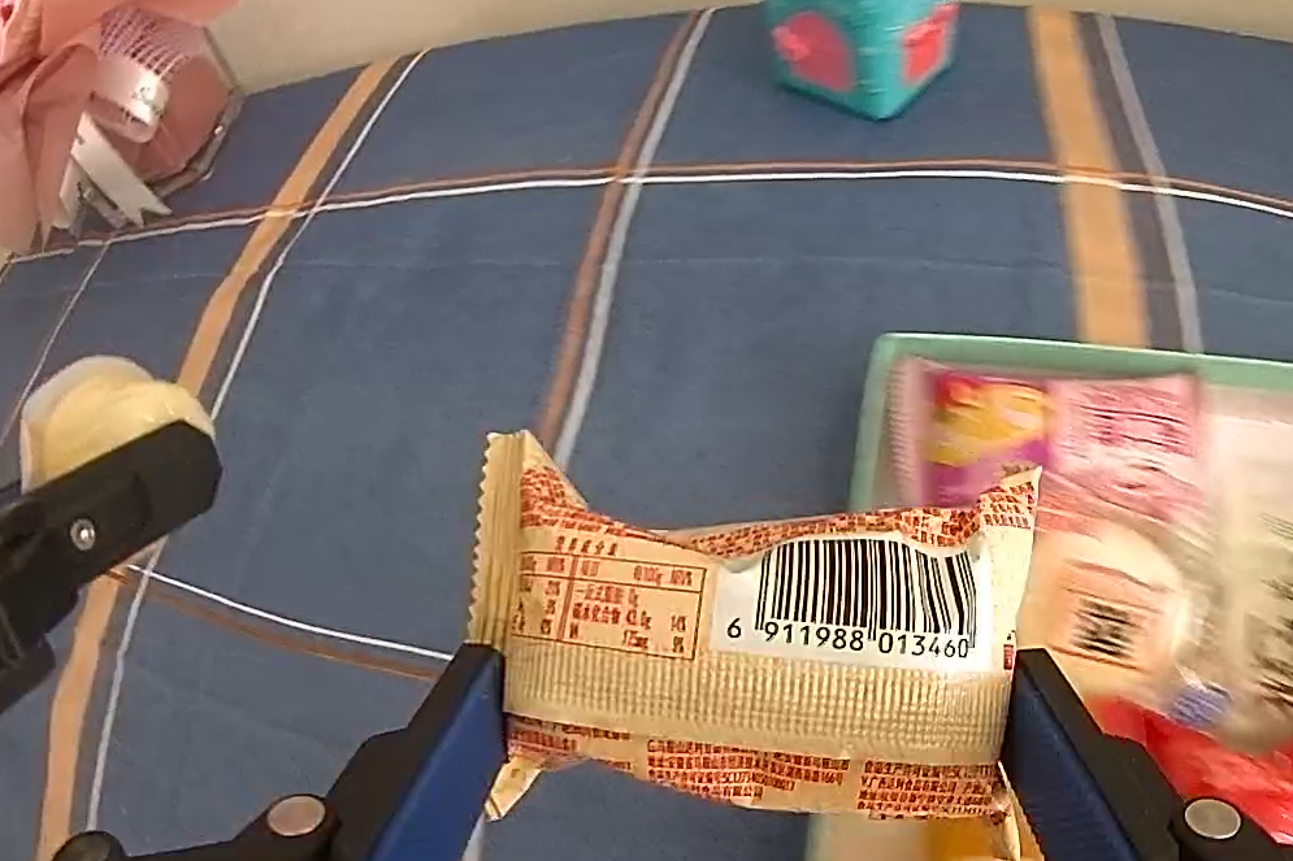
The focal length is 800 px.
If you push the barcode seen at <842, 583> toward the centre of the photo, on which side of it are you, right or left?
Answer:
right
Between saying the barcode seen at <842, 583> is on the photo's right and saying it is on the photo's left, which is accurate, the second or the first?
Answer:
the first
